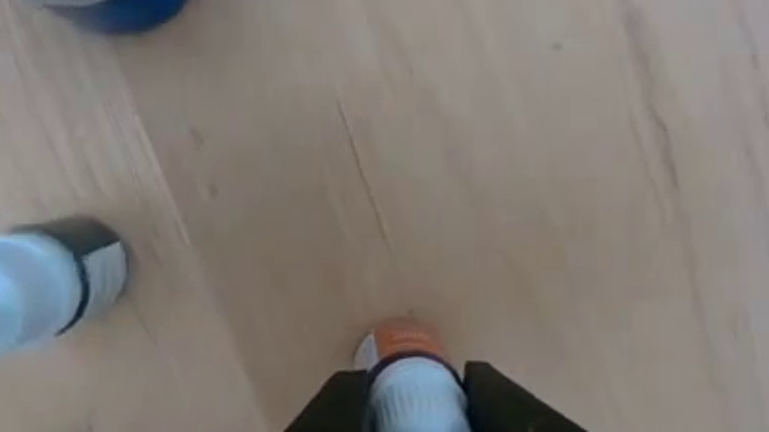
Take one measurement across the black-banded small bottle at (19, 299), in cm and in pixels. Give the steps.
Physical size: about 1.7 cm
Opposite edges: (2, 236), (32, 346)
Size in the image = sqrt((32 - 2)^2 + (346 - 236)^2) = 114 px
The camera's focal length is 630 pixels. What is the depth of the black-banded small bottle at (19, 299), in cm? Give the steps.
Distance from the camera = focal length * physical size / size in the image = 630 * 1.7 / 114 = 9.4 cm
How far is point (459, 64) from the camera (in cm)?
12.6
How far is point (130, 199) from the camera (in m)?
0.128
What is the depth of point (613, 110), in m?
0.130
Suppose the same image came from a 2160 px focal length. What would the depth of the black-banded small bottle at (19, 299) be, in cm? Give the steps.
Distance from the camera = focal length * physical size / size in the image = 2160 * 1.7 / 114 = 32.2 cm
